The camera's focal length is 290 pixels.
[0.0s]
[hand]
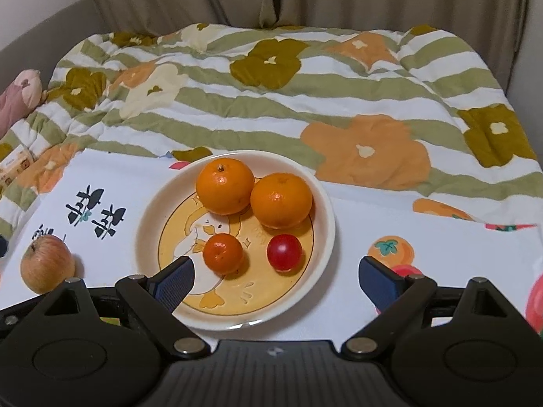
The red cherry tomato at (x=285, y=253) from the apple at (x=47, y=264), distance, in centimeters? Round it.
Around 25 centimetres
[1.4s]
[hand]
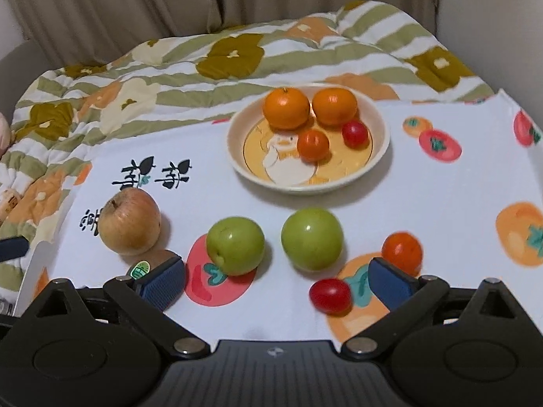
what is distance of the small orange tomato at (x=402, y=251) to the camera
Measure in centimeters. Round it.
Around 22 centimetres
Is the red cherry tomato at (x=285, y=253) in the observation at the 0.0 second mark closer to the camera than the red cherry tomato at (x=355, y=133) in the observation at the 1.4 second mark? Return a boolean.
True
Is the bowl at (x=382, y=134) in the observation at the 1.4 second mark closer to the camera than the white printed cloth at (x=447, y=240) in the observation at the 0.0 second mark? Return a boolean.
False
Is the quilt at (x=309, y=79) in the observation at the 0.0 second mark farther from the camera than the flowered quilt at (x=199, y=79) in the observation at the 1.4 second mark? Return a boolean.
False
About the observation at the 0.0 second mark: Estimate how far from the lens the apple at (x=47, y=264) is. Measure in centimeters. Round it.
Around 24 centimetres
